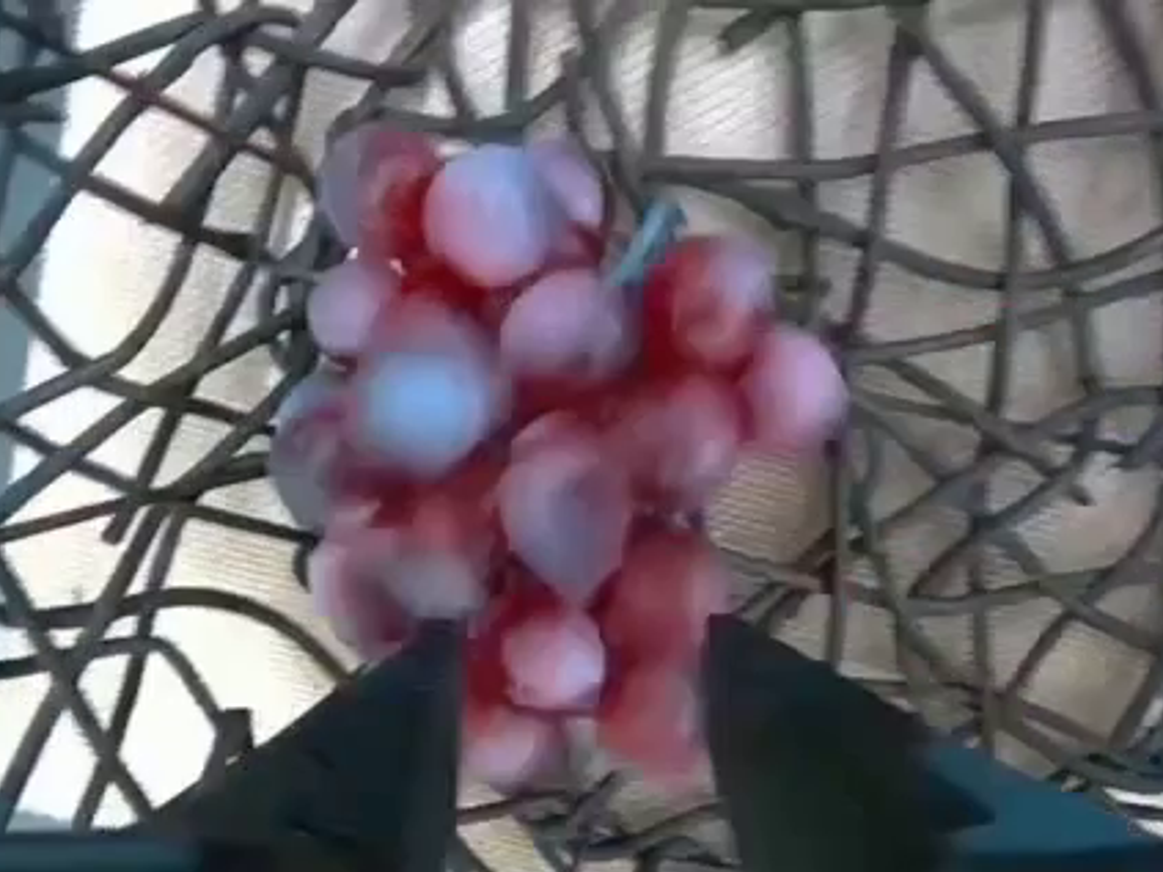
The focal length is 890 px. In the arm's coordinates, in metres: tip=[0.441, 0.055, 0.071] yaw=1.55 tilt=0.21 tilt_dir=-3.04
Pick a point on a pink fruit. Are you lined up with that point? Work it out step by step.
Pink fruit: pixel (485, 207)
Going straight down, the gripper lands at: (575, 634)
Error right in the image ≈ -0.012 m
Error up in the image ≈ 0.057 m
Image right, in the arm's axes = (cos(yaw), sin(yaw)) = (cos(1.55), sin(1.55)) = (0.021, 1.000)
Image up, in the arm's axes = (-sin(yaw), cos(yaw)) = (-1.000, 0.021)
Move = error right × image right + error up × image up = -0.012 × (0.021, 1.000) + 0.057 × (-1.000, 0.021) = (-0.057, -0.011) m
Goal = tip + move = (0.441, 0.055) + (-0.057, -0.011) = (0.384, 0.044) m
Length of the move = √((-0.057)² + (-0.011)²) = 0.058 m
Lined up (within 0.02 m)? 0.058 ≥ 0.02, so no
